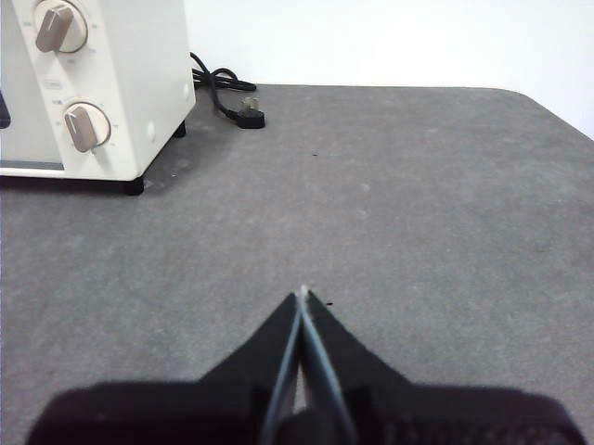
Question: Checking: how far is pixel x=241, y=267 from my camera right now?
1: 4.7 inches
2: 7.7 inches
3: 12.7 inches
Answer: 3: 12.7 inches

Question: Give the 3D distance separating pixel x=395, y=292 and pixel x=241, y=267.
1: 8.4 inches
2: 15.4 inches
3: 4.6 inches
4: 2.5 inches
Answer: 3: 4.6 inches

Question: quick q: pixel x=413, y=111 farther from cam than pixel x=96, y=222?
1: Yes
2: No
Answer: 1: Yes

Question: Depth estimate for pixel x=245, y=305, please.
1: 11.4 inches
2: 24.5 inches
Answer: 1: 11.4 inches

